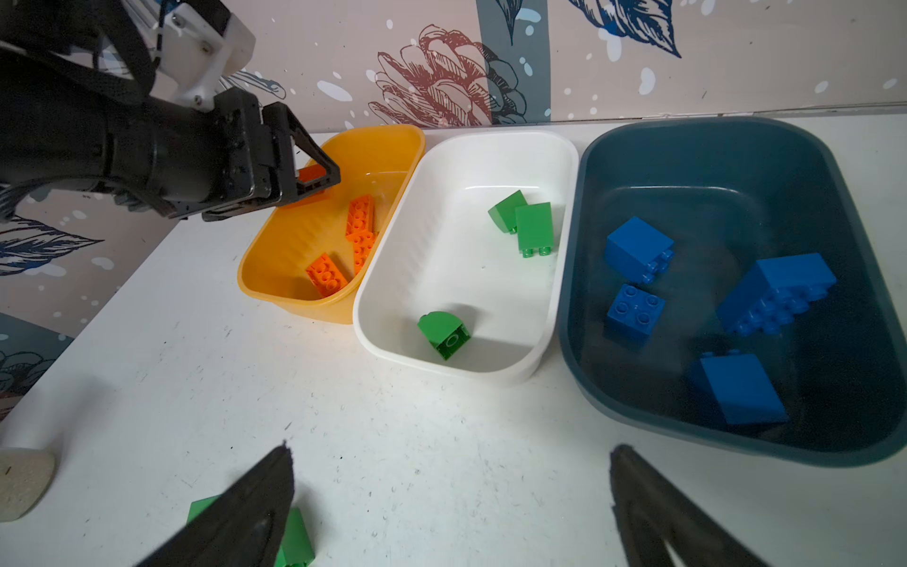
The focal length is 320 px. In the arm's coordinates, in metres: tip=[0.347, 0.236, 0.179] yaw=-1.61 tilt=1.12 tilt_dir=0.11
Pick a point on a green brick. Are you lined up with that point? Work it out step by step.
Green brick: at (296, 539)
Spot straight below the gripper: (516, 498)
Gap right in the image ≈ -0.163 m
Gap up in the image ≈ -0.022 m
Image right, in the arm's axes = (cos(yaw), sin(yaw)) = (cos(-1.61), sin(-1.61)) = (-0.039, -0.999)
Image up, in the arm's axes = (-sin(yaw), cos(yaw)) = (0.999, -0.039)
Move = gap right · image right + gap up · image up = -0.163 · (-0.039, -0.999) + (-0.022) · (0.999, -0.039) = (-0.016, 0.164) m
Target = tip + move = (0.347, 0.236) + (-0.016, 0.164) = (0.331, 0.400) m
Distance to move = √((-0.016)² + 0.164²) = 0.165 m
Lined up (within 0.02 m)? 0.165 ≥ 0.02, so no
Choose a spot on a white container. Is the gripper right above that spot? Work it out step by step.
White container: at (393, 303)
Spot straight below the gripper: (516, 498)
Gap right in the image ≈ -0.096 m
Gap up in the image ≈ 0.148 m
Image right, in the arm's axes = (cos(yaw), sin(yaw)) = (cos(-1.61), sin(-1.61)) = (-0.039, -0.999)
Image up, in the arm's axes = (-sin(yaw), cos(yaw)) = (0.999, -0.039)
Move = gap right · image right + gap up · image up = -0.096 · (-0.039, -0.999) + 0.148 · (0.999, -0.039) = (0.152, 0.090) m
Target = tip + move = (0.347, 0.236) + (0.152, 0.090) = (0.499, 0.326) m
Distance to move = √(0.152² + 0.090²) = 0.177 m
Lined up (within 0.02 m)? 0.177 ≥ 0.02, so no
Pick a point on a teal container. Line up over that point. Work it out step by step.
Teal container: at (589, 246)
Spot straight below the gripper: (516, 498)
Gap right in the image ≈ 0.094 m
Gap up in the image ≈ 0.185 m
Image right, in the arm's axes = (cos(yaw), sin(yaw)) = (cos(-1.61), sin(-1.61)) = (-0.039, -0.999)
Image up, in the arm's axes = (-sin(yaw), cos(yaw)) = (0.999, -0.039)
Move = gap right · image right + gap up · image up = 0.094 · (-0.039, -0.999) + 0.185 · (0.999, -0.039) = (0.181, -0.101) m
Target = tip + move = (0.347, 0.236) + (0.181, -0.101) = (0.528, 0.135) m
Distance to move = √(0.181² + (-0.101)²) = 0.207 m
Already lined up (within 0.02 m)? 0.207 ≥ 0.02, so no
